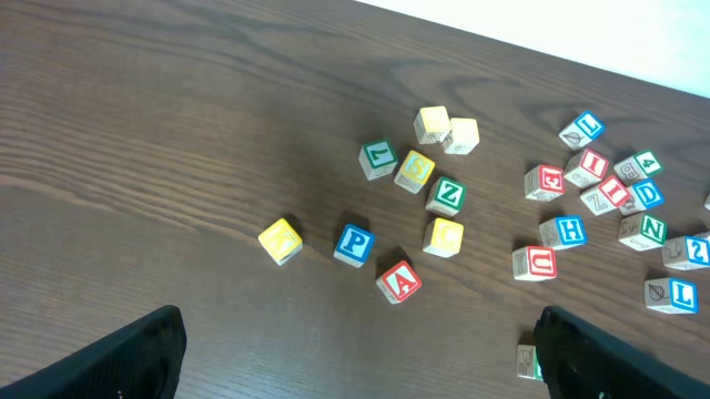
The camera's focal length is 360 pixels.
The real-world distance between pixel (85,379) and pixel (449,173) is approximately 39.2 centimeters.
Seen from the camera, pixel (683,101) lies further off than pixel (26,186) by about 14.9 centimeters.
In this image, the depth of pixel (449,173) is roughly 41.8 centimeters.
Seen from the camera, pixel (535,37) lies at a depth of 48.2 centimeters.
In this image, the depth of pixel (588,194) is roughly 41.7 centimeters.
